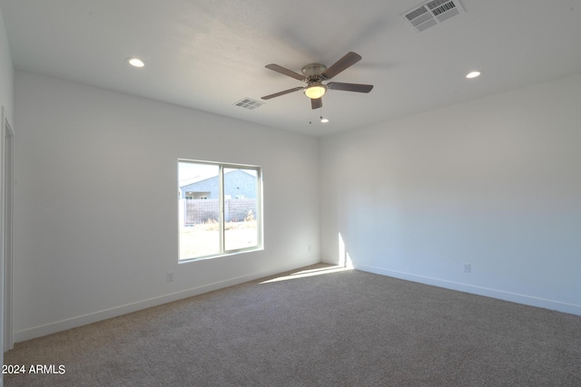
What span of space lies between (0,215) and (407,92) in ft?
14.2

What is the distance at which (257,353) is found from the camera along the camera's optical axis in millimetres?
2500

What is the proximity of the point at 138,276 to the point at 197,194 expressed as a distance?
55.2 inches

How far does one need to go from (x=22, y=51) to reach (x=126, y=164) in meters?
1.41

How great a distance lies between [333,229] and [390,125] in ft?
7.80

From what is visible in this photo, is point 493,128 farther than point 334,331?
Yes

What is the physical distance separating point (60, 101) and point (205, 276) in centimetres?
287

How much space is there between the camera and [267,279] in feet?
15.7

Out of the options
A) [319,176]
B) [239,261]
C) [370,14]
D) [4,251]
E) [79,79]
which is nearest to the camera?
[370,14]

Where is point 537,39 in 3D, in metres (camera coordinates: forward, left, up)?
(2.46, -2.22, 1.39)

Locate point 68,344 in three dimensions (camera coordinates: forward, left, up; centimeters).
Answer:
(271, 220, -150)

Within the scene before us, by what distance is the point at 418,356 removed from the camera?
2398 mm

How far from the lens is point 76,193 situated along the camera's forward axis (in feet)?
10.3

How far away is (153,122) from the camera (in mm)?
3736

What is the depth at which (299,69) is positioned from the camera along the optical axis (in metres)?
2.90

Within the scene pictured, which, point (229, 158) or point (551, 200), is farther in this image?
point (229, 158)

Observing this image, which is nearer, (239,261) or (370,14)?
(370,14)

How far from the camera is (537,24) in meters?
2.25

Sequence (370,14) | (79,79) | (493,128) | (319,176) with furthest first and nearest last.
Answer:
(319,176) > (493,128) > (79,79) > (370,14)

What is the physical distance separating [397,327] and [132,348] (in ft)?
8.78

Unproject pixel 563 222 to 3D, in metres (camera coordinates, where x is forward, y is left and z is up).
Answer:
(3.30, -3.29, -0.35)

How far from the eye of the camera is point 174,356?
247cm

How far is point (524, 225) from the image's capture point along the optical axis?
3557mm
